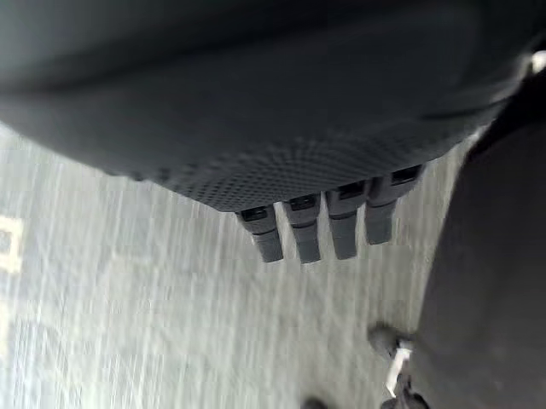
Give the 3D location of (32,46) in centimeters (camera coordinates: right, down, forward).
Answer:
(-3.7, -2.5, 3.7)

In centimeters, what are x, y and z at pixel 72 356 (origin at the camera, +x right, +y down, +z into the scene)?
(-57.4, 38.4, 69.1)

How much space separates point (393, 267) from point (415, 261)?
45 millimetres

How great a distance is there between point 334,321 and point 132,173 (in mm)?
583

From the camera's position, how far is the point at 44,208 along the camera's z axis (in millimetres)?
717

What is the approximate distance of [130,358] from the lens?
66.3cm

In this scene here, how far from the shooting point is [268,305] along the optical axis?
1.969ft

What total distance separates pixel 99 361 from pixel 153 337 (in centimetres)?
17.5

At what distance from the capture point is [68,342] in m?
0.694

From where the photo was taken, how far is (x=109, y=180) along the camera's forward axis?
68.0cm

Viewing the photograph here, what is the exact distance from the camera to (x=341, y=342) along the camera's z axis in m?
0.568

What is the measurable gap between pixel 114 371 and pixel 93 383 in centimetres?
7.9

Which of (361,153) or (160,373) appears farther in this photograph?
(160,373)

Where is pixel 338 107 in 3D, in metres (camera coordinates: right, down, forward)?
(0.011, -0.022, 0.054)

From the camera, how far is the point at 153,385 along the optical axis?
0.651 metres

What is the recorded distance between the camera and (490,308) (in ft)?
0.302

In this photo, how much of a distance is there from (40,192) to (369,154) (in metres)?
0.964

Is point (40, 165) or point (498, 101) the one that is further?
point (40, 165)

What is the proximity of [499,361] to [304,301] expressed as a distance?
0.522m

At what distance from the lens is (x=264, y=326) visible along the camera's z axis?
23.69 inches

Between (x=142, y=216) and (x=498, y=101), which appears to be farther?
(x=142, y=216)
